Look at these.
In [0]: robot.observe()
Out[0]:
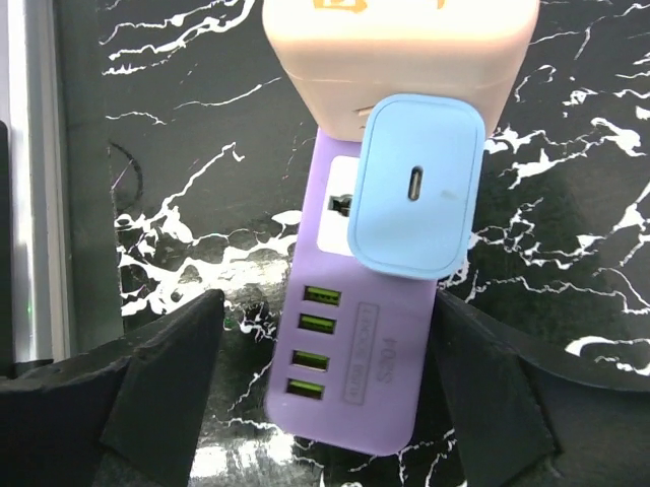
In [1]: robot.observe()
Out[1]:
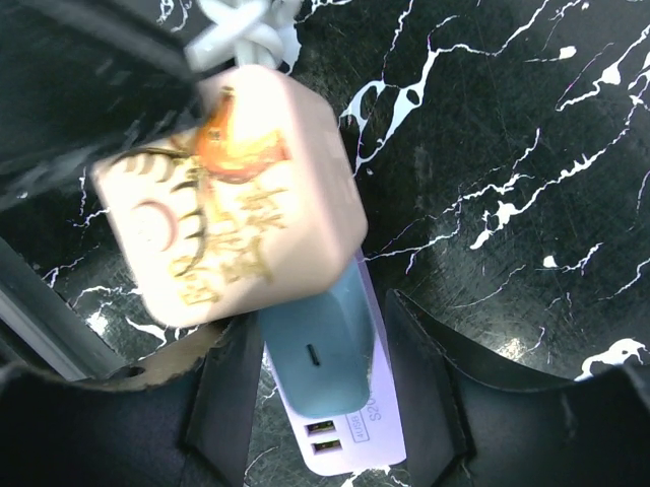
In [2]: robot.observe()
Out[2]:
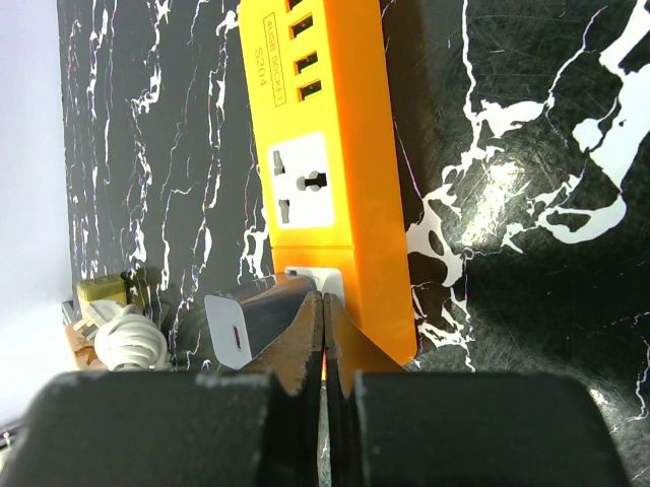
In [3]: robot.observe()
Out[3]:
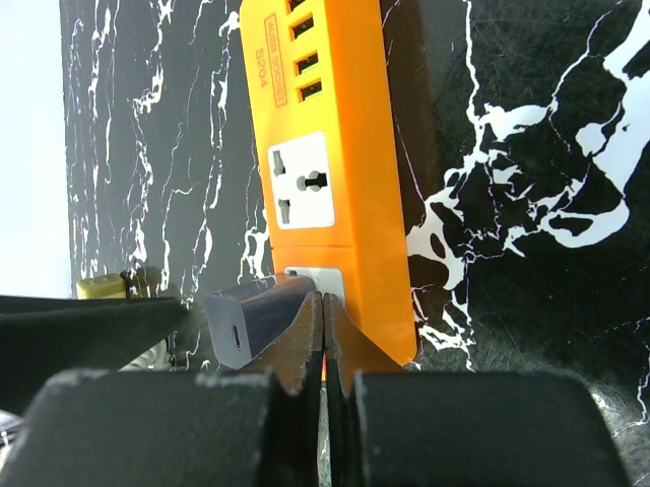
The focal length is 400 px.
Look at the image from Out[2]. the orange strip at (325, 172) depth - 14.1 cm
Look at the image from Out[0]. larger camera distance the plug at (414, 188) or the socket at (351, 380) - the socket
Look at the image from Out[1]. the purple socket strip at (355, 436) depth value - 15.5 cm
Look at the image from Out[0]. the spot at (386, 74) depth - 8.8 cm
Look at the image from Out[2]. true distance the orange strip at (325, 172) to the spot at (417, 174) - 3.6 cm
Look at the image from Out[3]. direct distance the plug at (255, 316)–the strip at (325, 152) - 6.2 cm
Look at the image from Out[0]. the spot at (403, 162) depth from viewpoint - 9.4 cm
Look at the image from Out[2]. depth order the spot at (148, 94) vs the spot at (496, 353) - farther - the spot at (148, 94)
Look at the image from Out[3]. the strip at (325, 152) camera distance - 13.8 cm
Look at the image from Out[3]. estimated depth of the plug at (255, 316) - 13.7 cm
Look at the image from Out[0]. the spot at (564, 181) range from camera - 16.4 cm
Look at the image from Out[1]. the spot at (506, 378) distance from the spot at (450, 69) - 14.6 cm
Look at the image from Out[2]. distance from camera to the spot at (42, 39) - 46.2 cm
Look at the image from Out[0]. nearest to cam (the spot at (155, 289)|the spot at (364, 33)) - the spot at (364, 33)
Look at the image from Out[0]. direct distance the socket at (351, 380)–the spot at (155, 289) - 10.3 cm
